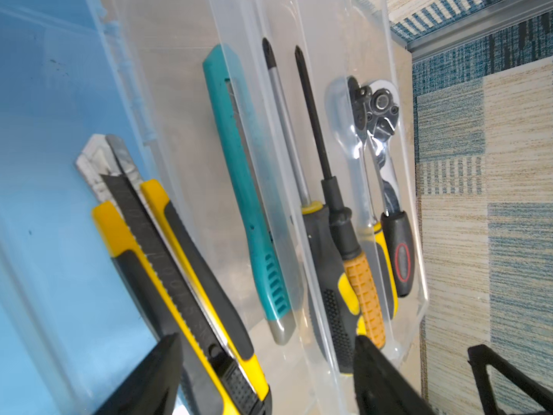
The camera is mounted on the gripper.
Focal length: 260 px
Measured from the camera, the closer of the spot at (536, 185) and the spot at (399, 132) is the spot at (399, 132).
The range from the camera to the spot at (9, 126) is 0.13 m.
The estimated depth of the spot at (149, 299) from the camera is 0.10 m.
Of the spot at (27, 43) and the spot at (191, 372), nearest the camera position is the spot at (191, 372).
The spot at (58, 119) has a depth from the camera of 0.15 m.
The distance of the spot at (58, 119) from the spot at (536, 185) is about 0.63 m.
